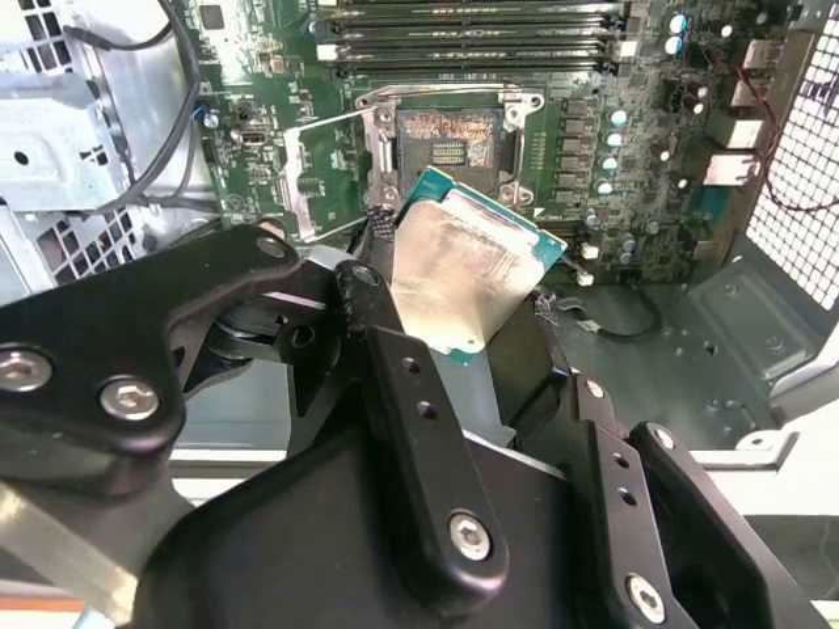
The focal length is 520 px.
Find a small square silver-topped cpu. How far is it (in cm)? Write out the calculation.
Location: (466, 275)
Edge pixels: (394, 234), (517, 305)
Apparent size = √((517 − 394)² + (305 − 234)²) = 142 px
Real size ≈ 4.1 cm
Depth = focal length × real size / apparent size = 520 × 4.1 / 142 = 15.0 cm
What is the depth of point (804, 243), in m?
0.24
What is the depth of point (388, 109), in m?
0.28
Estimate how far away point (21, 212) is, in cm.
24.6
